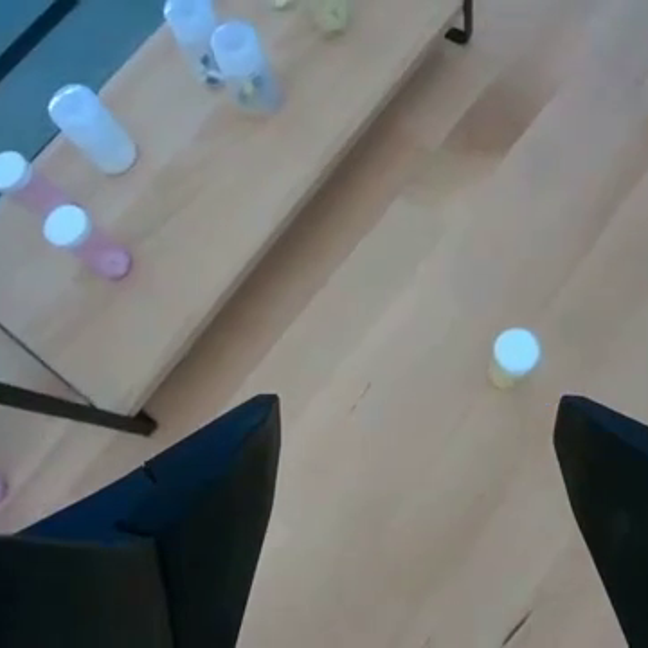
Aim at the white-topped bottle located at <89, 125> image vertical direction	up
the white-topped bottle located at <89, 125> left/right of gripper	left
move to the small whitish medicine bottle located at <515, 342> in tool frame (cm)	right 7.8; down 6.9; forward 22.4
